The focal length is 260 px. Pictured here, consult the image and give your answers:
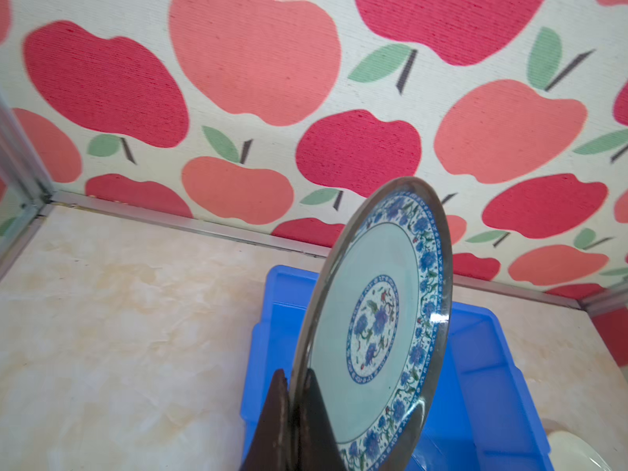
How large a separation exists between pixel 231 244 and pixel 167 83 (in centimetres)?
24.6

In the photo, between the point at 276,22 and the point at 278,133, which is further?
the point at 278,133

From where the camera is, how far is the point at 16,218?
394 millimetres

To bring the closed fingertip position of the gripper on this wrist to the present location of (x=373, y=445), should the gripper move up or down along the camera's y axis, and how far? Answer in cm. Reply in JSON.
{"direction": "down", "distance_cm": 5.8}

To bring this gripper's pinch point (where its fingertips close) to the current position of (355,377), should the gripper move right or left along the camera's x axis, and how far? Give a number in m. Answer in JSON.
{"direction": "right", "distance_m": 0.030}

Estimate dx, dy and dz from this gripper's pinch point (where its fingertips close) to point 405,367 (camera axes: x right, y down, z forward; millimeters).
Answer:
(65, 28, 77)

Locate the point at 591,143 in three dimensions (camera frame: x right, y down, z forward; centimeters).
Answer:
(37.4, -11.7, 38.8)

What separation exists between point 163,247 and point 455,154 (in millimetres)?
468

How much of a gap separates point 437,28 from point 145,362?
49.6cm

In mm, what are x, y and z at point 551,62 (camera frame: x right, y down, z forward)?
(259, -178, 309)

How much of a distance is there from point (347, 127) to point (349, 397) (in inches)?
12.14

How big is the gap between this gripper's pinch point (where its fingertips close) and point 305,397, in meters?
0.02

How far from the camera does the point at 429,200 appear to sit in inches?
5.75

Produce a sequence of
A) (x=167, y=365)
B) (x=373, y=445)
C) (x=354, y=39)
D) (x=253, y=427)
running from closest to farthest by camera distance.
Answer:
1. (x=373, y=445)
2. (x=253, y=427)
3. (x=354, y=39)
4. (x=167, y=365)

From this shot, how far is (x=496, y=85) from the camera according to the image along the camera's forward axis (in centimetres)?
32.5

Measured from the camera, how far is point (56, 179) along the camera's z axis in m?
0.41

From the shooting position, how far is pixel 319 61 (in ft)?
0.97

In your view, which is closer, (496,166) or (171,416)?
(171,416)

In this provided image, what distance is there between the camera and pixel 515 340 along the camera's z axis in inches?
21.68

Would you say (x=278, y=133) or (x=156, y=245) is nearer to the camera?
(x=278, y=133)

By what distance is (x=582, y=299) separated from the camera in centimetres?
71.4

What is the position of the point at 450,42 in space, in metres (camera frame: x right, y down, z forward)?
(0.144, -0.192, 0.289)

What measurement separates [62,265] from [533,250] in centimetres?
82.9

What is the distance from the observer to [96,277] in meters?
0.36

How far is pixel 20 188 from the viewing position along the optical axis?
0.38 metres

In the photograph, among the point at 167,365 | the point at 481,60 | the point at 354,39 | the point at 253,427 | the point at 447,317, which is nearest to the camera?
the point at 447,317

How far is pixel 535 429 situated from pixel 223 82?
55.0 cm
